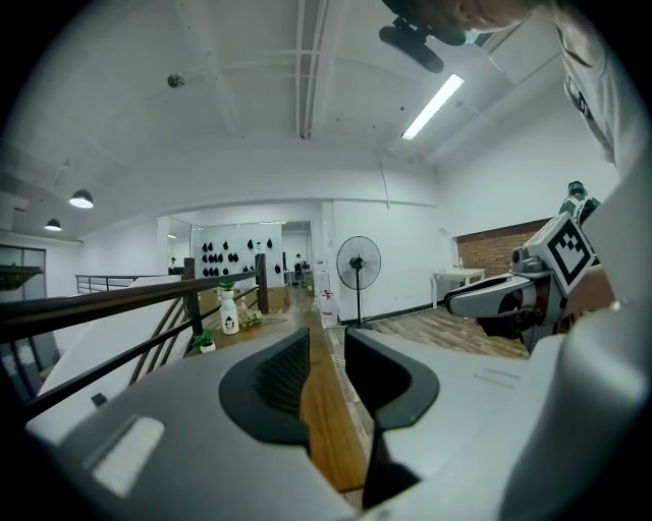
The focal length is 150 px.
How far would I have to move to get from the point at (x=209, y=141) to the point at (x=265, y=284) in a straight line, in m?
2.86 meters.
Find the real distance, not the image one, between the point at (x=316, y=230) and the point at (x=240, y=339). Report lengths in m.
3.53 meters.
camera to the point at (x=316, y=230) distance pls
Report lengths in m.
3.98 meters.
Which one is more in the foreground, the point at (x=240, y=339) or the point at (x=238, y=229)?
The point at (x=240, y=339).
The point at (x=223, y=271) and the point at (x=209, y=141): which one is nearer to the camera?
The point at (x=209, y=141).
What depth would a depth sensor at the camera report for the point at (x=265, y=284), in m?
2.24 meters.
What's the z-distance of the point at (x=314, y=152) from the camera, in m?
2.36 meters.
